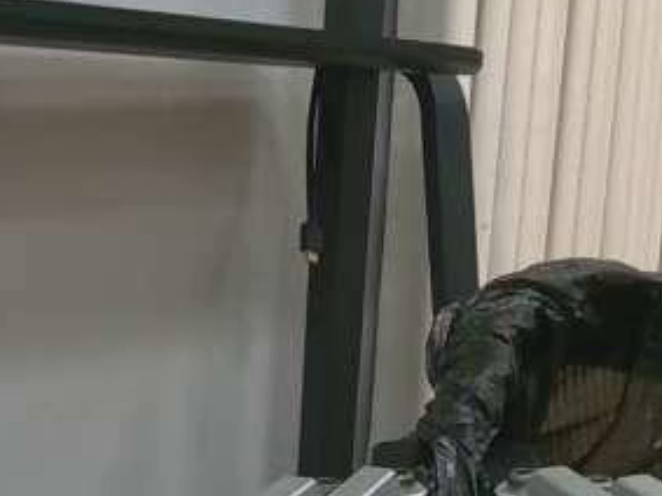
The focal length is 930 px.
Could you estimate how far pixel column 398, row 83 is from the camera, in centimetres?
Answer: It's roughly 92.4cm from the lens.
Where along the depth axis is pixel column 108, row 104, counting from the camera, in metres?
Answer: 0.830m.
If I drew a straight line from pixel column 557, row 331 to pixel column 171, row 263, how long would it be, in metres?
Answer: Best guess: 0.664m.
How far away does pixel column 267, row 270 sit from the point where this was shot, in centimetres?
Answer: Approximately 96.2cm.
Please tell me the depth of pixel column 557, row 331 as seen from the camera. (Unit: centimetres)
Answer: About 26.8cm from the camera.
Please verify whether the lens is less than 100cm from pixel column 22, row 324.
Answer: yes
